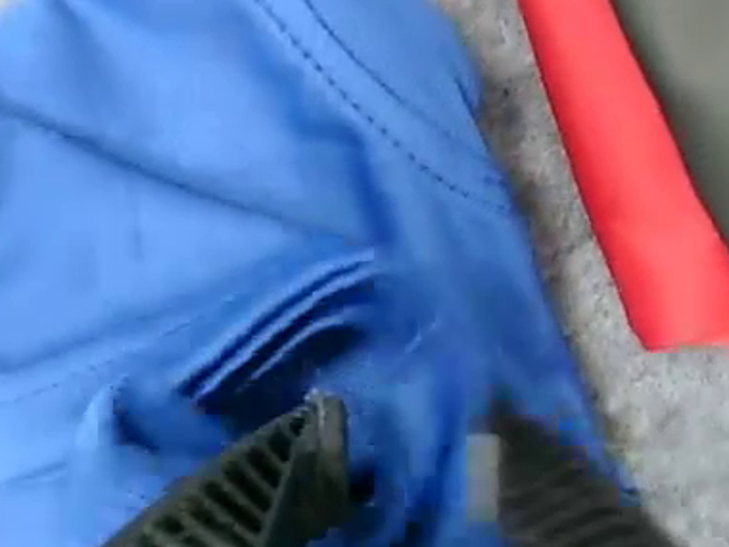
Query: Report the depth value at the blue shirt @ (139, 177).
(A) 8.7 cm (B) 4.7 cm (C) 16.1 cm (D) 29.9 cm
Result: (C) 16.1 cm
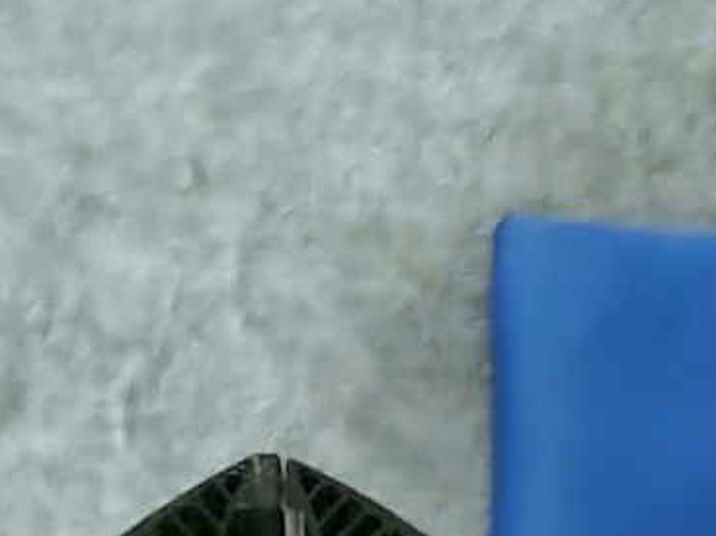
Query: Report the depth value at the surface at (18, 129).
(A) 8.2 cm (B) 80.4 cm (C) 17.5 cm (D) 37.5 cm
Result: (C) 17.5 cm
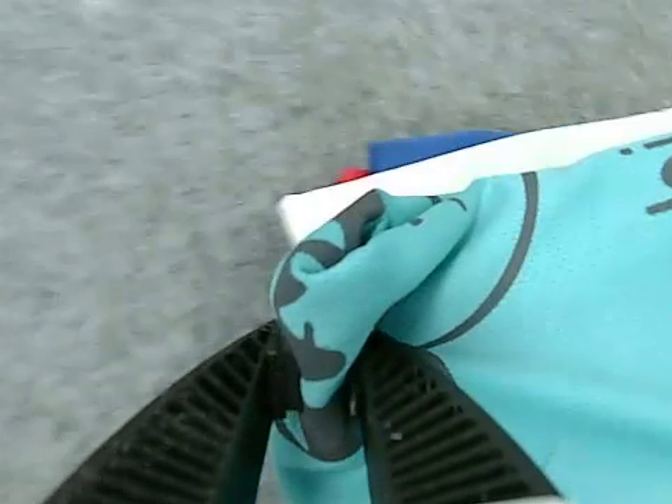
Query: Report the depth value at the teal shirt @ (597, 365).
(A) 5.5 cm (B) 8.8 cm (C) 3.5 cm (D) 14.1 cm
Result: (D) 14.1 cm
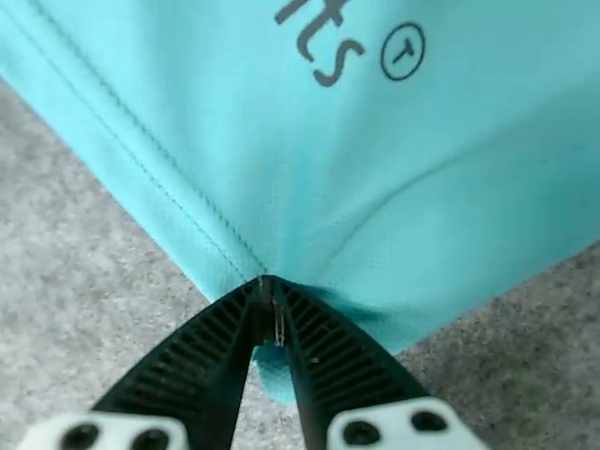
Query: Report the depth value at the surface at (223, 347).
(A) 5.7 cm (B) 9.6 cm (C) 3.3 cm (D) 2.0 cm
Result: (B) 9.6 cm
